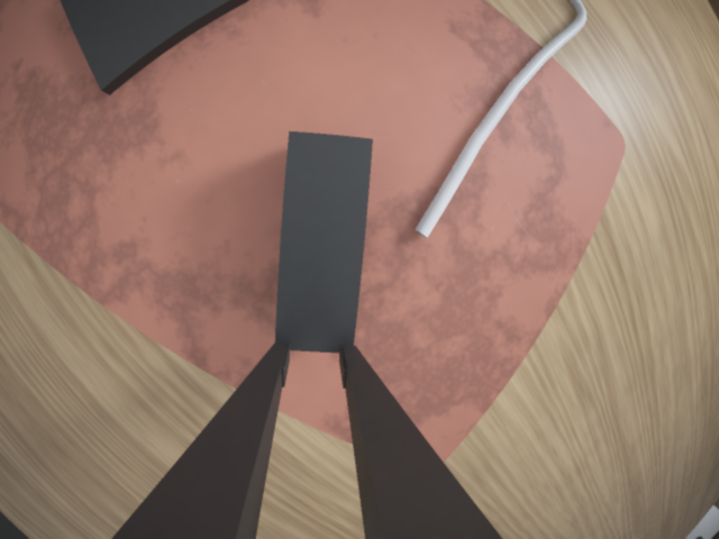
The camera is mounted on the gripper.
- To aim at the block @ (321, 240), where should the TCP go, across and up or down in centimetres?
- 0.3cm to the right, 4.4cm up.
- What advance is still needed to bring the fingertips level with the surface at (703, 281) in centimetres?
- Around 4.5cm.
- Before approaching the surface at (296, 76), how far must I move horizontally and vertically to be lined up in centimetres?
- 0.9cm to the left, 11.9cm up.
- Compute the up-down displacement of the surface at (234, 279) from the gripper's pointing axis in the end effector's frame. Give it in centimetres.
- 2.4cm up.
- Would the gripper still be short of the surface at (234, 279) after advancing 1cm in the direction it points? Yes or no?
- Yes.
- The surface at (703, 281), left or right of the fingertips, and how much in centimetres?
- 35.9cm to the right.
